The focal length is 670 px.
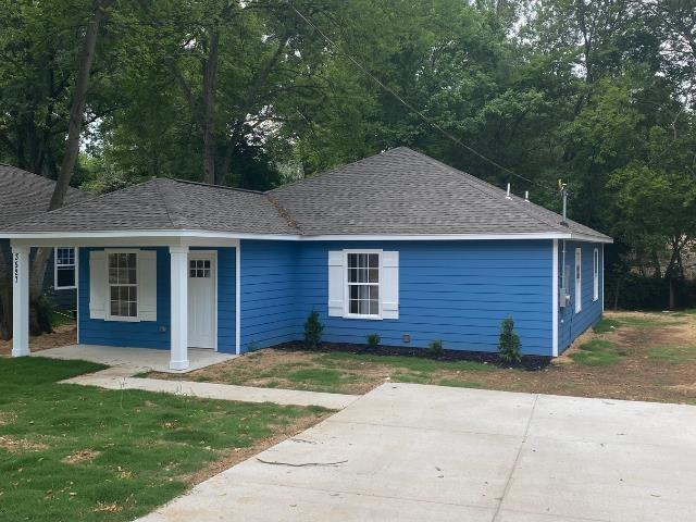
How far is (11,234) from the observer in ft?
41.7

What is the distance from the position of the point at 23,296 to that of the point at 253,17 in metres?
11.3

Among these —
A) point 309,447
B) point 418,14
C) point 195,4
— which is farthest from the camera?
point 418,14

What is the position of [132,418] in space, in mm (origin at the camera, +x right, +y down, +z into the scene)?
(-2576, 1876, 8016)

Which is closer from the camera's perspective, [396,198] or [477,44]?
[396,198]

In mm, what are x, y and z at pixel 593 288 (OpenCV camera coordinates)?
(6938, 785, 19000)

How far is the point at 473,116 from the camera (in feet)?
85.3

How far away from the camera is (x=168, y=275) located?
540 inches

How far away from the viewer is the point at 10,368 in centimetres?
1158

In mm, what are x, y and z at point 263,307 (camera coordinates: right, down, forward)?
(-1736, 952, 13836)

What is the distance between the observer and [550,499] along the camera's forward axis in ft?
17.9

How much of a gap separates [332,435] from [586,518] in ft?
9.97

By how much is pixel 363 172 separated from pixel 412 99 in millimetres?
10134

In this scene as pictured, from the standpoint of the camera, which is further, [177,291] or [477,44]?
[477,44]

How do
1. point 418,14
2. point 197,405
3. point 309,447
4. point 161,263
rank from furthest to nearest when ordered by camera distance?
point 418,14
point 161,263
point 197,405
point 309,447

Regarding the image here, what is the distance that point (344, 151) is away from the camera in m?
24.3

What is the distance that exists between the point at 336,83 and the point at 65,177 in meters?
9.74

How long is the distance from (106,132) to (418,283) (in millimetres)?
19406

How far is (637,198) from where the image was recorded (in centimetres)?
2430

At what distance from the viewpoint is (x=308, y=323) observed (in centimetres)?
1443

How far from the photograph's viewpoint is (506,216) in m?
13.1

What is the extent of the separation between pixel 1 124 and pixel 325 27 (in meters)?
11.3

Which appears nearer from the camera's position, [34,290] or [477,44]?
[34,290]
